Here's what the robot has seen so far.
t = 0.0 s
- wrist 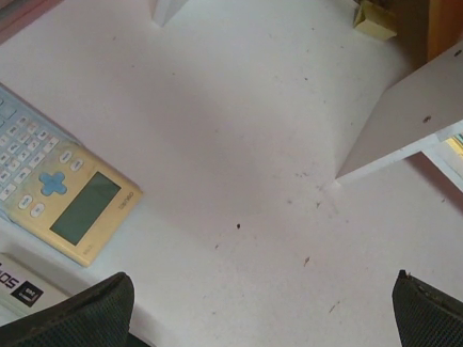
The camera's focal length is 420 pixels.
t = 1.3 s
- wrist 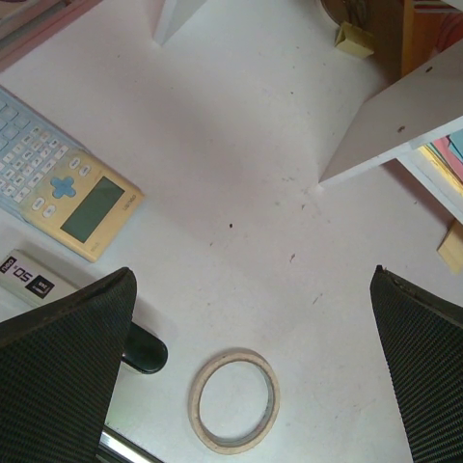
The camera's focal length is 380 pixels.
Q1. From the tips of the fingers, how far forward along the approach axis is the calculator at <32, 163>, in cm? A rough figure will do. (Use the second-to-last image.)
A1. 16 centimetres

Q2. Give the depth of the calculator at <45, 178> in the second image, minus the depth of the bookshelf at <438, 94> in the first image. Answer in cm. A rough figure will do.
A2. -7 centimetres

